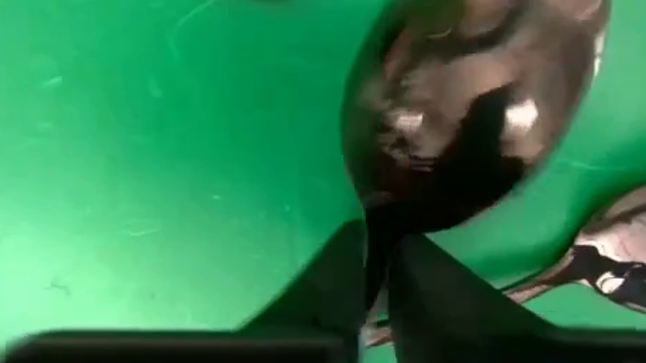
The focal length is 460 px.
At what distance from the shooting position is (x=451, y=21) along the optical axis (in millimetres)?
75

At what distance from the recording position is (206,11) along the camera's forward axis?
0.086 meters

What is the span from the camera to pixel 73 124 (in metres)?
0.095

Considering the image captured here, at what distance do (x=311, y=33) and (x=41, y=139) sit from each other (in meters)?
0.061

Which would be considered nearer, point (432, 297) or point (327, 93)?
point (432, 297)

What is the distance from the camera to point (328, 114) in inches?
3.72

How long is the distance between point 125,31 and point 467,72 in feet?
0.214

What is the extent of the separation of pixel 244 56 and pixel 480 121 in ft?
0.154

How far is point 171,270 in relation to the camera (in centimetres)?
10.8

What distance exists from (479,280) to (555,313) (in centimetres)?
5.3

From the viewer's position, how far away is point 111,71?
0.298ft

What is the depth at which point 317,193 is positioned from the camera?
101mm

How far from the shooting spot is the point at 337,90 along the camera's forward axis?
9.3 cm

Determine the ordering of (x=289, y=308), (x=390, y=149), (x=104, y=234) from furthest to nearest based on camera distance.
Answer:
(x=104, y=234)
(x=390, y=149)
(x=289, y=308)

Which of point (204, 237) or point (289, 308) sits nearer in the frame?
point (289, 308)

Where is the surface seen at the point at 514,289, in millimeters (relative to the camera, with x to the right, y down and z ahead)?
(46, 26, 110)

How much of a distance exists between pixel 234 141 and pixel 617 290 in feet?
0.317

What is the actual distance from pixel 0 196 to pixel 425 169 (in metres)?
0.092

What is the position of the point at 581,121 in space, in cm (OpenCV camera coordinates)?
(5.5, -1.3, 9.5)

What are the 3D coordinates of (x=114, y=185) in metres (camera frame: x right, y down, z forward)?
(-0.046, 0.001, 0.100)

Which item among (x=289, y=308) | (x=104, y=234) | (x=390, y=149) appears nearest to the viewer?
(x=289, y=308)

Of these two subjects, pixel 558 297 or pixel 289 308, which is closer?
pixel 289 308

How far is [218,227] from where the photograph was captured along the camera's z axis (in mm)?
104
